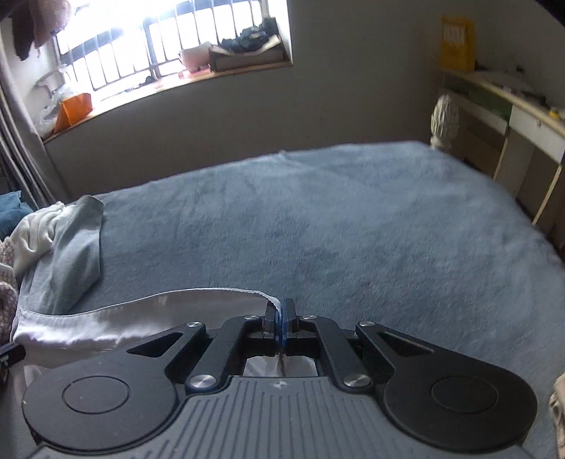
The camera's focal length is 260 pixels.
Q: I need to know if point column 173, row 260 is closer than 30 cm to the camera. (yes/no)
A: No.
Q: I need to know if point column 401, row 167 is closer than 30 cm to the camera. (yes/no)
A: No.
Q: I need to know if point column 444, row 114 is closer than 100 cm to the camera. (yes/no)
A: Yes.
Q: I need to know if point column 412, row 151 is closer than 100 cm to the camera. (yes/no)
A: Yes.
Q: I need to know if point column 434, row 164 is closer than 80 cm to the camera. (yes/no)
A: Yes.
